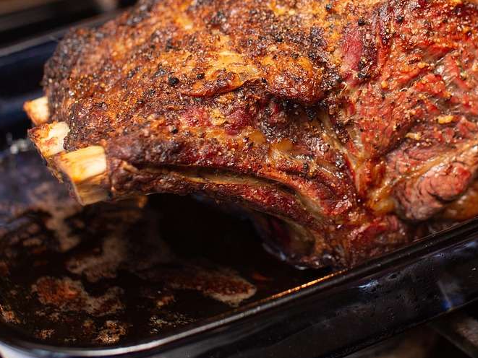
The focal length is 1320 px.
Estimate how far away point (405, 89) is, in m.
0.546
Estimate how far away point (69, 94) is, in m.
0.546
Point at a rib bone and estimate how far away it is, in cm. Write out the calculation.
Pixel: (84, 172)
Edges: (71, 151), (100, 201)
Size in the image = sqrt((100 - 71)^2 + (201 - 151)^2) = 58 px
Actual size: about 2.2 cm
Distance = focal length * actual size / size in the image = 1320 * 2.2 / 58 = 50.1 cm
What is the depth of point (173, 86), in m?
0.529
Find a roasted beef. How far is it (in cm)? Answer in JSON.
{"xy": [327, 79], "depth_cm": 53.9}
